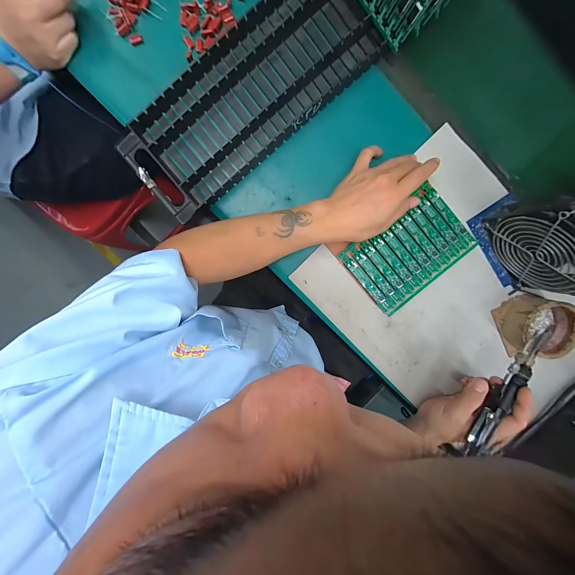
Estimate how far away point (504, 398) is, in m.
0.326
